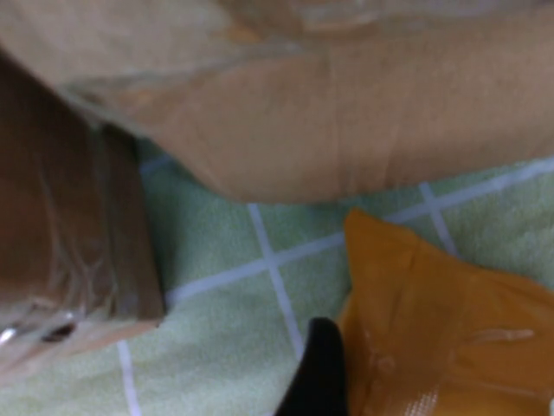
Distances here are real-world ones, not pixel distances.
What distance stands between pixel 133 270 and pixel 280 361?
0.050 metres

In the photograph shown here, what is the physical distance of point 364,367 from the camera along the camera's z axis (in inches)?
5.22

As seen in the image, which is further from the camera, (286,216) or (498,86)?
(286,216)

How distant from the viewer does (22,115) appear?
0.094 metres

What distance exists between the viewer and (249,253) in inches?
6.34

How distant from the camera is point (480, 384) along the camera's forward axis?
0.131 metres

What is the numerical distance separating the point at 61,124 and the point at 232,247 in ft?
0.218

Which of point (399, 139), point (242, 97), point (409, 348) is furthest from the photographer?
point (409, 348)

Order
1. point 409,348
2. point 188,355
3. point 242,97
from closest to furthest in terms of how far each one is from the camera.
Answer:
point 242,97
point 409,348
point 188,355

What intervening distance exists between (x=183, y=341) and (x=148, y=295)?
0.87 inches

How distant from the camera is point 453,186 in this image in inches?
6.19

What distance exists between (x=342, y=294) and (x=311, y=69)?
0.298 ft

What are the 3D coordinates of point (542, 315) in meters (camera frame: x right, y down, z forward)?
(0.068, 0.024, 0.135)

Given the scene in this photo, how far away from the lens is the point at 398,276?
14.1 centimetres

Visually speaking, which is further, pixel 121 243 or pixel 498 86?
pixel 121 243

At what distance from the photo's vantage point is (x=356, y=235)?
150mm

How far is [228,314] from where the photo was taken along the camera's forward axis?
0.158 m

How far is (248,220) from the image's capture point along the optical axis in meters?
0.163

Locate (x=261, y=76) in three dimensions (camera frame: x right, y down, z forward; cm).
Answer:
(-0.2, -2.1, 7.6)

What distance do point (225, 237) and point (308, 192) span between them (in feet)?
0.116

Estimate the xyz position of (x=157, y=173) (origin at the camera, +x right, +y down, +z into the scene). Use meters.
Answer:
(-0.038, -0.015, 0.170)

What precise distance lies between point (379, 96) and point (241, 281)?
86mm
